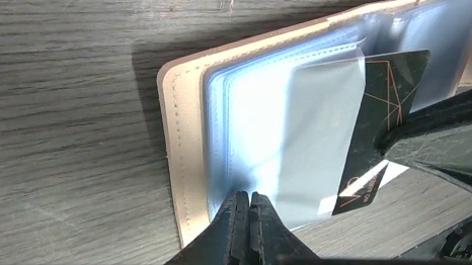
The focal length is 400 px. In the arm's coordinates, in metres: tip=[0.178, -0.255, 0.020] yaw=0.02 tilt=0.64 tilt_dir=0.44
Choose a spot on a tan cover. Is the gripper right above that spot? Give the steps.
Tan cover: at (179, 78)
Going straight down, the gripper lands at: (234, 186)
Offset right in the picture ≈ -0.020 m
Offset up in the picture ≈ 0.054 m
Picture right, in the arm's axes = (cos(yaw), sin(yaw)) = (cos(0.02), sin(0.02)) = (1.000, 0.020)
Picture up, in the arm's axes = (-sin(yaw), cos(yaw)) = (-0.020, 1.000)
Move = offset right × picture right + offset up × picture up = -0.020 × (1.000, 0.020) + 0.054 × (-0.020, 1.000) = (-0.021, 0.054) m
Goal = tip + move = (0.178, -0.255) + (-0.021, 0.054) = (0.157, -0.201) m
Distance to move = √((-0.021)² + 0.054²) = 0.058 m
Lined up (within 0.02 m)? 0.058 ≥ 0.02, so no
